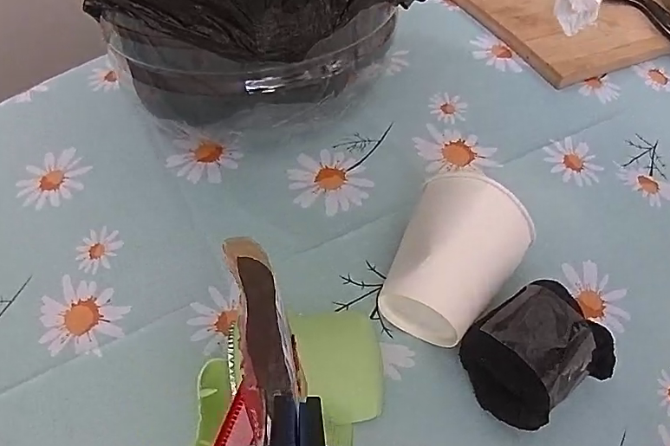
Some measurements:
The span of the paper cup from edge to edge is 6.6 cm.
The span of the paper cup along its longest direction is 10.4 cm.
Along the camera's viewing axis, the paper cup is 29.4 cm out.
